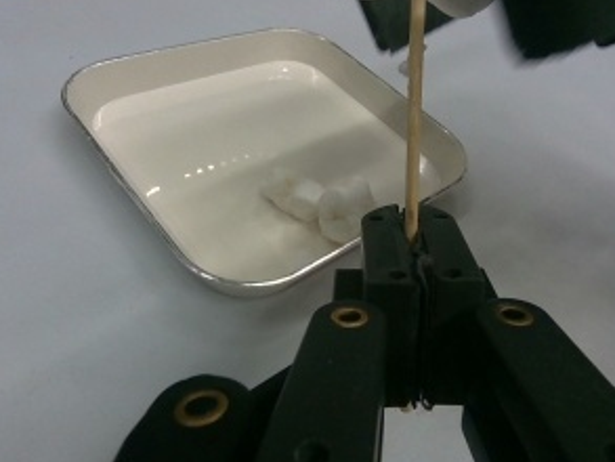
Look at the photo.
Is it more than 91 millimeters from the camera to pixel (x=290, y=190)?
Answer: yes
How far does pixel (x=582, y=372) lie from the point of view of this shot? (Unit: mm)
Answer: Approximately 56 millimeters.
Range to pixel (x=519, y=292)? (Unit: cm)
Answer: It's 19.4 centimeters away.
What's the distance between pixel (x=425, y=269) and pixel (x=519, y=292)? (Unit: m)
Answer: It's about 0.136 meters.
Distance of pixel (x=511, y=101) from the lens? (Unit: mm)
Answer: I'd estimate 298 millimeters.
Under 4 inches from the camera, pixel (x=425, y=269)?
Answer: yes
